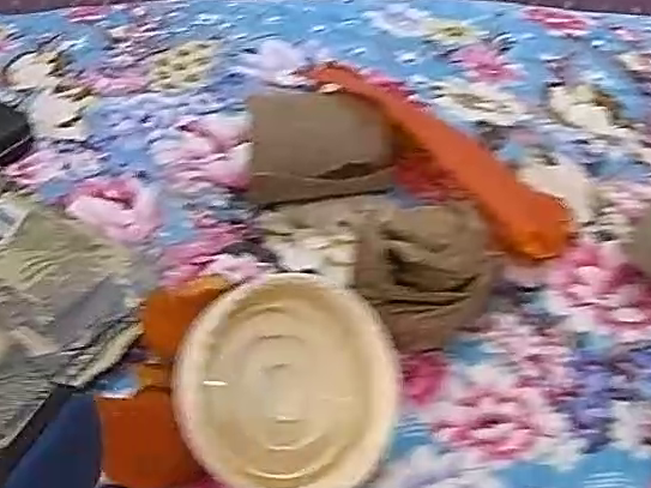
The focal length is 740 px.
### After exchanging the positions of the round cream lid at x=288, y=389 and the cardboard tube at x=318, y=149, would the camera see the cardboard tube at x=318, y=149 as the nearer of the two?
Yes

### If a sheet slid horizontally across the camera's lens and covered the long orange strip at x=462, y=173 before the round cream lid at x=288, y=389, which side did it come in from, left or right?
Right

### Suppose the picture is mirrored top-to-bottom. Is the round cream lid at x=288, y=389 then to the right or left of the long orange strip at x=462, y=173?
Left

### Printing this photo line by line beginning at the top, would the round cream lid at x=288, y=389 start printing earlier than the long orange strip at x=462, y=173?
No

